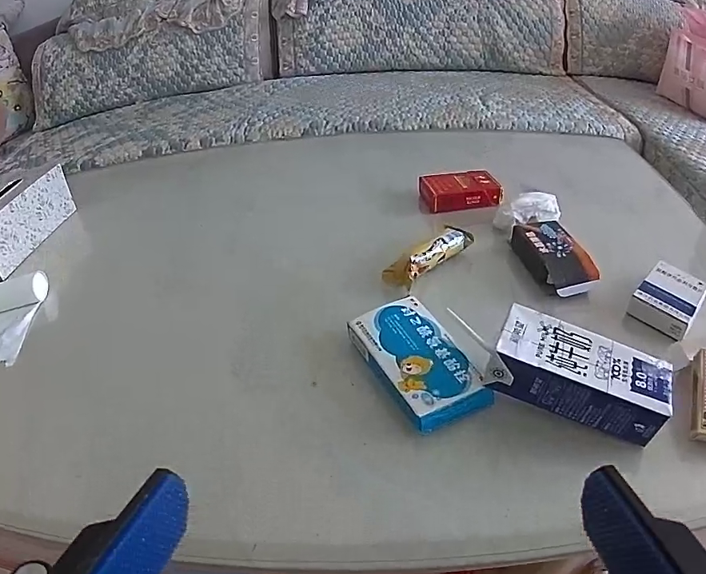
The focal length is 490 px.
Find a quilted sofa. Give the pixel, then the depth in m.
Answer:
[413,35], 1.356 m

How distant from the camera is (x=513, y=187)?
23.48 inches

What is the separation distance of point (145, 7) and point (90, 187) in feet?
3.39

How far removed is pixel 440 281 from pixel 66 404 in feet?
1.16

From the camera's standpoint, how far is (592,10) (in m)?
1.29

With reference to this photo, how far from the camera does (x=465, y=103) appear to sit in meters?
1.09

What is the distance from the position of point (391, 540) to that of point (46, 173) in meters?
0.67

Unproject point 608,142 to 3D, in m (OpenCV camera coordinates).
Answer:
(0.427, -0.255, 0.731)

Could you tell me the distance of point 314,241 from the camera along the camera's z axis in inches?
20.57

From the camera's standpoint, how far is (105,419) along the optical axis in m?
0.35

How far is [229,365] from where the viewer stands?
385mm

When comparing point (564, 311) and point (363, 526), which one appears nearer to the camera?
point (363, 526)

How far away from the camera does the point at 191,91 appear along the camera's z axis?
1432 mm

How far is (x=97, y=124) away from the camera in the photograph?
1335 mm

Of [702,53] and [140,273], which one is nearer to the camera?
[140,273]

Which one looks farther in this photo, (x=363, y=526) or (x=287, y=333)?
(x=287, y=333)

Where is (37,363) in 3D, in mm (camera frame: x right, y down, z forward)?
(-313, 67, 408)

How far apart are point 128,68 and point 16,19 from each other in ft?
2.95

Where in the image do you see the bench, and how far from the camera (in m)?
(229, 291), 0.465 m
